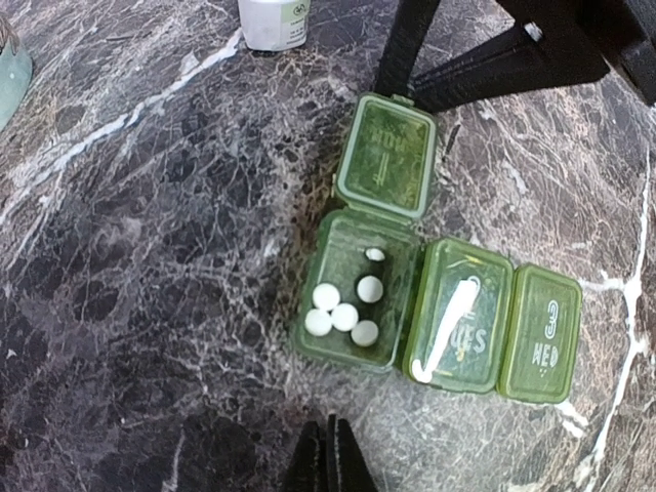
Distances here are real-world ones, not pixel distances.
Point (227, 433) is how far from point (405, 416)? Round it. 2 inches
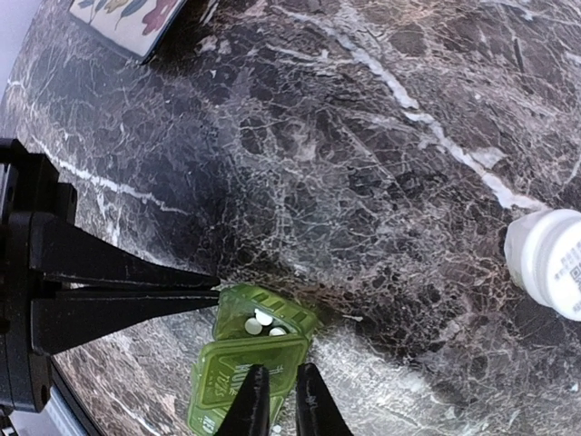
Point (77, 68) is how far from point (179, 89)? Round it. 6 inches
